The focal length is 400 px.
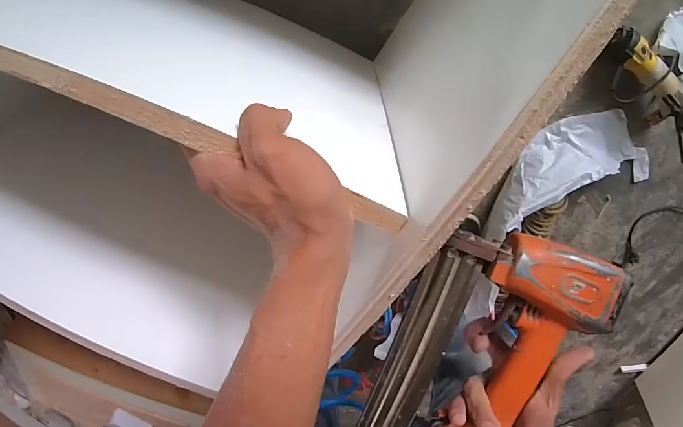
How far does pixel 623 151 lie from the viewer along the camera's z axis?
73.0 cm

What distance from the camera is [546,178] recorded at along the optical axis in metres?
0.692

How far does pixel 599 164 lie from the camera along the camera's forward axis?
2.222ft

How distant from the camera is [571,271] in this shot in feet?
0.842

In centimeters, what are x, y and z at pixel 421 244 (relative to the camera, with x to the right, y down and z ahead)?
(5.0, 1.9, 24.8)

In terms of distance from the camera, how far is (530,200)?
2.275 feet

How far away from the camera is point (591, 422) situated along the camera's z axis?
1.376 meters

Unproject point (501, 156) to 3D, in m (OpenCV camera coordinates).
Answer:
(0.090, -0.034, 0.212)

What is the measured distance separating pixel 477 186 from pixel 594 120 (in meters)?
0.674

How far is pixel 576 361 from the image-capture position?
10.42 inches

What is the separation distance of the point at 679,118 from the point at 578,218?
1.182ft

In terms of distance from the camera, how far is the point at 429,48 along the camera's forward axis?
0.510 m

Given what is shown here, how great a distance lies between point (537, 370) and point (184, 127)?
0.316 m

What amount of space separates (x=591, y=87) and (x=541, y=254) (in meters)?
0.592

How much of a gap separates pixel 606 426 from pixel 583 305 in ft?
5.867

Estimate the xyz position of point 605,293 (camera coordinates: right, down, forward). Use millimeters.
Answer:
(202, 57, 253)

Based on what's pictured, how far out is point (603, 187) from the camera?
2.577ft
